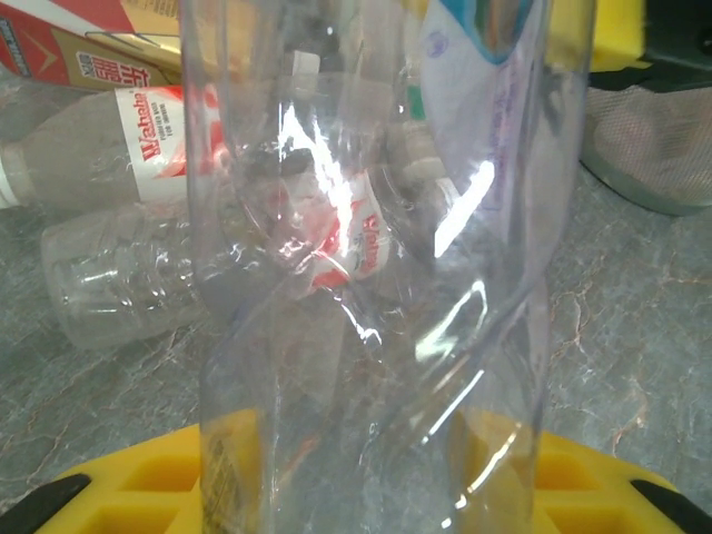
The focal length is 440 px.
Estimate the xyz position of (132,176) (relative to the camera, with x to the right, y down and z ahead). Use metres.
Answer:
(-0.104, -0.044, 0.207)

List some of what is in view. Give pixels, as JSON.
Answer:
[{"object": "crumpled clear bottle", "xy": [367, 278]}]

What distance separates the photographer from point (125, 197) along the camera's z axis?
0.212 meters

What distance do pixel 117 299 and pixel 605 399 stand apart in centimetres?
30.3

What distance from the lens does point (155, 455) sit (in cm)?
7.1

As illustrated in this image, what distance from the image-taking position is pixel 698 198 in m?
0.359

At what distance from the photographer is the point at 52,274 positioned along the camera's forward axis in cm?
17.4

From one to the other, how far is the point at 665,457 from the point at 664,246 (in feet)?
0.596

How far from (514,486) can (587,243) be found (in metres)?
0.338

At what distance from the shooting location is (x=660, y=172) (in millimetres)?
356

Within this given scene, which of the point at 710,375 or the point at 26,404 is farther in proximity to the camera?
the point at 710,375

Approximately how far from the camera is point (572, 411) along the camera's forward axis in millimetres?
284

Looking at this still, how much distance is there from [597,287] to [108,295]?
33.0 centimetres

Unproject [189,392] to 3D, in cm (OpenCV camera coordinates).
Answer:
(-8.3, 6.4, 22.4)

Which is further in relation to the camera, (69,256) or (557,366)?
(557,366)

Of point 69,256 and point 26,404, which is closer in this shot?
point 69,256

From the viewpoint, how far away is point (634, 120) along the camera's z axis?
35.2 centimetres

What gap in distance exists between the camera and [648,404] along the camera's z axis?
0.996ft
